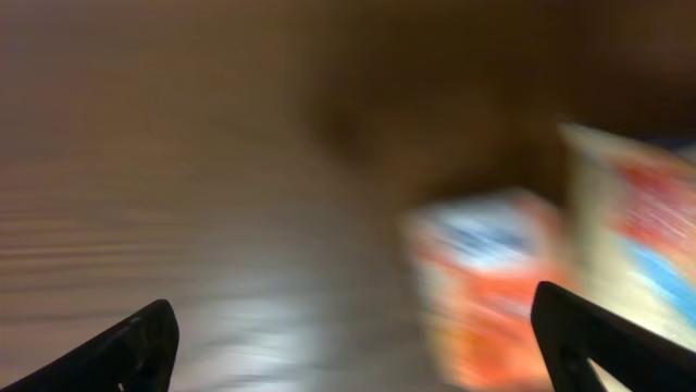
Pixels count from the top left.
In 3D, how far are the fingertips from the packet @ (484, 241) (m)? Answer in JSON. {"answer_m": 0.090}
